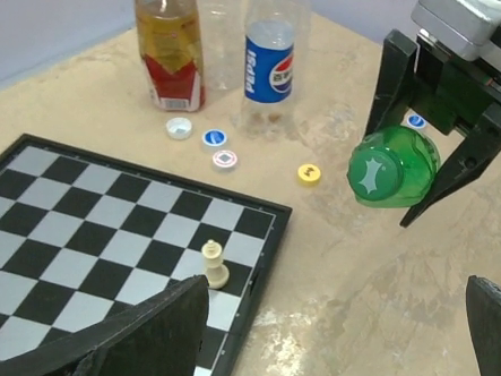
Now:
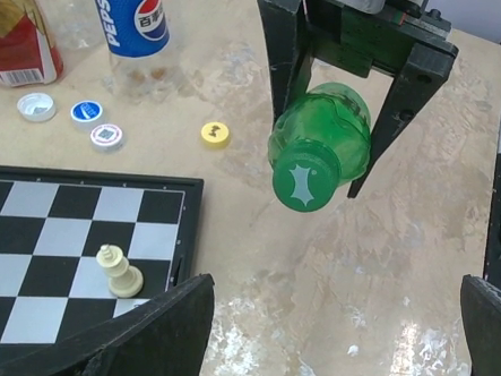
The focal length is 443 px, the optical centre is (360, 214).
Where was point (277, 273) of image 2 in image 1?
[335, 300]
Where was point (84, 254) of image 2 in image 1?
[189, 247]
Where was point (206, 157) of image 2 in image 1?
[297, 192]
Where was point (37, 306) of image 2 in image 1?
[147, 278]
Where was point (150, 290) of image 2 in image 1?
[232, 287]
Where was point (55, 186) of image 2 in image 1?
[180, 190]
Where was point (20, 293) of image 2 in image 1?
[137, 266]
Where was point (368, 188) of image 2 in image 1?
[428, 244]
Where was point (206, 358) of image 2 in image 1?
[261, 355]
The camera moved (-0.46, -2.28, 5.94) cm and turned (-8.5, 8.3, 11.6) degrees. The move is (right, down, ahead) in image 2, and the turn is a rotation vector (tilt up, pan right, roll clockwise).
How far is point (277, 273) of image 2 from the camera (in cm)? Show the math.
Same point in image 1: (335, 300)
Lens distortion: small
With the camera's turn undone = (335, 300) rotated by (8.5, -8.3, -11.6) degrees = (282, 244)
Disparity in y = 244 - 273 = -29 px
Pixels from centre = 244 - 214 = 30 px
Depth = (focal length * move down - pixels from centre * move ahead) / disparity = (443 * (-2.28) - 30 * 5.94) / (-29) = (-1010.04 - 178.2) / (-29) = -1188.24 / (-29) = 41.0 cm
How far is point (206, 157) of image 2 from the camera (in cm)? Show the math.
Same point in image 1: (297, 192)
Lens distortion: small
With the camera's turn undone = (297, 192) rotated by (8.5, -8.3, -11.6) degrees = (218, 144)
Disparity in y = 144 - 157 = -13 px
Pixels from centre = 144 - 214 = -70 px
Depth = (focal length * move down - pixels from centre * move ahead) / disparity = (443 * (-2.28) - (-70) * 5.94) / (-13) = (-1010.04 - (-415.8)) / (-13) = -594.24 / (-13) = 45.7 cm
